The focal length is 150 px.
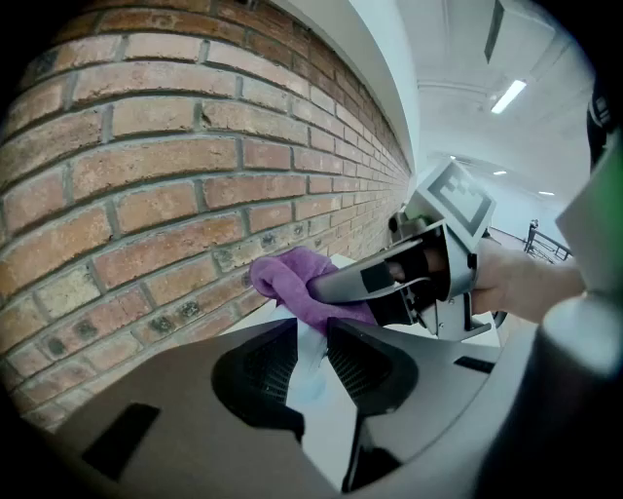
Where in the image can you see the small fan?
(310,368)

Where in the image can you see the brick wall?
[146,175]

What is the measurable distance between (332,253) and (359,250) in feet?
1.242

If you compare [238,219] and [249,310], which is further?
[249,310]

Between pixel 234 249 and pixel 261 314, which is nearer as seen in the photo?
pixel 234 249

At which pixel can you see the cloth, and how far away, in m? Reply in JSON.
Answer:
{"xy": [291, 275], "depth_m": 0.134}

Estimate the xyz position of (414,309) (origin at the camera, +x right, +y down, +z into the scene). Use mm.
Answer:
(115, 67, 137)

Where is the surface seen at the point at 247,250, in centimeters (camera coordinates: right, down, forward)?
(-12.1, 0.4, 27.1)

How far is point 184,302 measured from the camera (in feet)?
0.628

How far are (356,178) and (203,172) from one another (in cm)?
56.3

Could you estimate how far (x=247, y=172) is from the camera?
0.224m

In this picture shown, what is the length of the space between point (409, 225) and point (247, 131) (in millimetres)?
272

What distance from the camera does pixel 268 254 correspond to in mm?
316

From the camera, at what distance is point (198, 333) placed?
0.219 metres

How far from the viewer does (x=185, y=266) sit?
184 millimetres

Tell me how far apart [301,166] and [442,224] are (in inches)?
12.23

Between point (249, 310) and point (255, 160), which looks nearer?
point (255, 160)

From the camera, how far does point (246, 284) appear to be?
289mm

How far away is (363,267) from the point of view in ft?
0.369

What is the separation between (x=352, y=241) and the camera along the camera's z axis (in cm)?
74.1
